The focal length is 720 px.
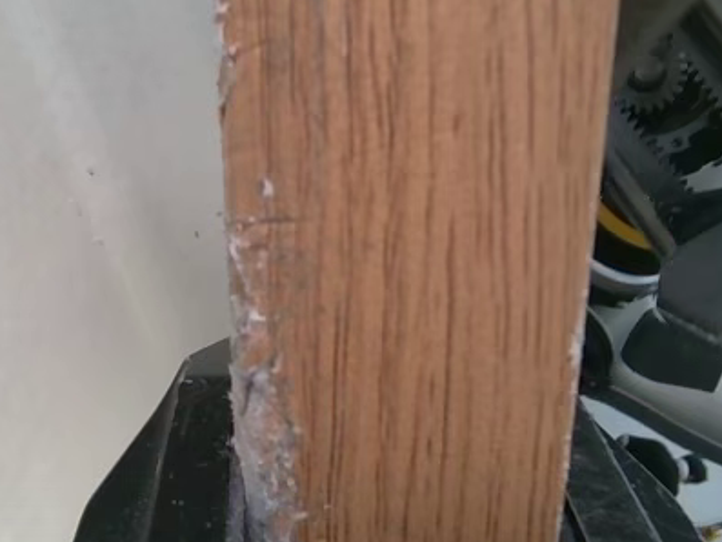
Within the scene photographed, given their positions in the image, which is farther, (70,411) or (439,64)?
(70,411)

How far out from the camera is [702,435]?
0.944 feet

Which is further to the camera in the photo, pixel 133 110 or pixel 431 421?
pixel 133 110

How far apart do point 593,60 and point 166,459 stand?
2.04 inches

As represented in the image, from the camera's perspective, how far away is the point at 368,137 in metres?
0.058

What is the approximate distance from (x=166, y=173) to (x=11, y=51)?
6.9cm

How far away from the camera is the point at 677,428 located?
0.962 ft

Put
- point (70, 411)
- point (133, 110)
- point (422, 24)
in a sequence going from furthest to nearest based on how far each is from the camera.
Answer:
point (133, 110) → point (70, 411) → point (422, 24)

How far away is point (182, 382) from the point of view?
7.8cm

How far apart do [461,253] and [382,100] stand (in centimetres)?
1.4

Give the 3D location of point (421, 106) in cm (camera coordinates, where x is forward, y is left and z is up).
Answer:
(5.8, -0.5, 1.3)

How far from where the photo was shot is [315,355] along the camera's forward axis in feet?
0.191

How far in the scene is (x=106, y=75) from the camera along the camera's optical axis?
221mm

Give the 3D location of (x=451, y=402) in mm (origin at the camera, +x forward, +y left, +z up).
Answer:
(58, -7, -11)

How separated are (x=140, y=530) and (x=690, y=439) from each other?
0.920ft

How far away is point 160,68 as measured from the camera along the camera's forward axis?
0.257 m

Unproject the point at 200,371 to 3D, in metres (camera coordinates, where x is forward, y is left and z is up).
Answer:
(0.080, 0.018, -0.011)

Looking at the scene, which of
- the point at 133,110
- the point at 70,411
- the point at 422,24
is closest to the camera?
the point at 422,24

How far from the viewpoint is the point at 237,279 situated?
60 mm

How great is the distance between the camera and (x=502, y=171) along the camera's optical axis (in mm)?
59

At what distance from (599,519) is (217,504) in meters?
0.035

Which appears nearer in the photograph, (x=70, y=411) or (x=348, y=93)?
(x=348, y=93)
